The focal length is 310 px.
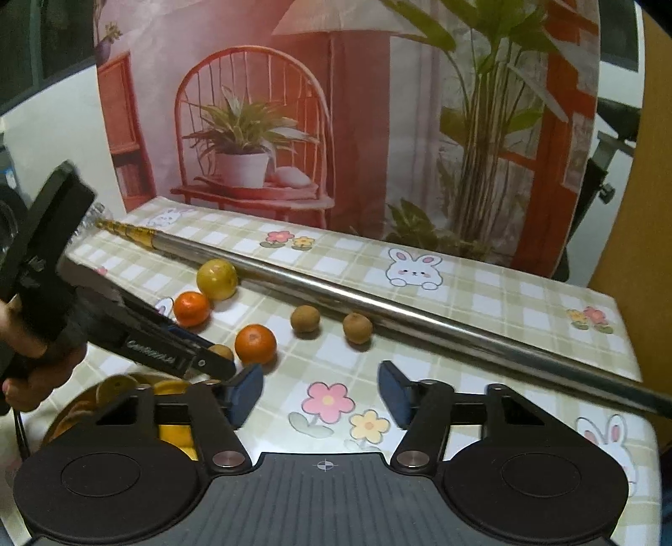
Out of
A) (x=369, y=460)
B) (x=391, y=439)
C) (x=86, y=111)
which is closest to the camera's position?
(x=369, y=460)

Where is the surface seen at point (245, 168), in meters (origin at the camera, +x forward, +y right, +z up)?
(0.695, -0.185, 0.303)

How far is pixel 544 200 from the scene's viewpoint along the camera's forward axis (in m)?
0.49

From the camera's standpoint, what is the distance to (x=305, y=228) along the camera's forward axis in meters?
0.51

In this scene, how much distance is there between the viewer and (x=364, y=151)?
22.93 inches

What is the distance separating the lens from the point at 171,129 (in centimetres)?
68.9

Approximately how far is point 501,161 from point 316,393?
0.53 m

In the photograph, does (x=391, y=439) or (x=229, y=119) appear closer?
(x=391, y=439)

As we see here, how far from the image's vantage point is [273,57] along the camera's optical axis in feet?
1.63

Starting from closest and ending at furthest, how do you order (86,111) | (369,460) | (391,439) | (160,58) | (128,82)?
(369,460), (391,439), (160,58), (128,82), (86,111)

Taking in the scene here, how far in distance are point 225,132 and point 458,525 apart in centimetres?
78.6

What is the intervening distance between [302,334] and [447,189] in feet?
1.46

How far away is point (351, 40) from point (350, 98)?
0.12m

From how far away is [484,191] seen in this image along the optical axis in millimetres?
537

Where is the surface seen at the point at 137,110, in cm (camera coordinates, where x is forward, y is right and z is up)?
(67.4, -53.0, 53.1)

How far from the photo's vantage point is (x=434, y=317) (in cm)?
29.3

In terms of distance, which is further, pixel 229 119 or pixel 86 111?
pixel 86 111

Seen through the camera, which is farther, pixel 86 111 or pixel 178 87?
pixel 86 111

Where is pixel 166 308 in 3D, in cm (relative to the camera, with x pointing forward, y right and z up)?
(36.3, -19.6, -1.6)

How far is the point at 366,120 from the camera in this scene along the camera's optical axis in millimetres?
537

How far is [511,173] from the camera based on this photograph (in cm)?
48.9

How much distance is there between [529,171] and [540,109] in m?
0.13

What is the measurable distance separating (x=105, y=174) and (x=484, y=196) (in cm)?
153.2
